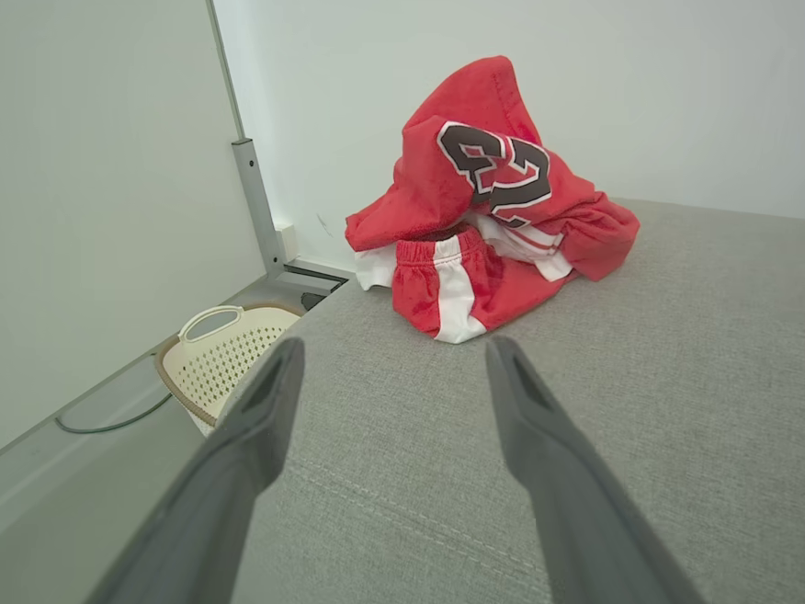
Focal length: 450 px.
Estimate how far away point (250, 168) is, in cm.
91.9
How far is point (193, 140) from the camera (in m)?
0.82
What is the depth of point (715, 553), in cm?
19.7
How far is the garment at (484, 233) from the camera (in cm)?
31.8
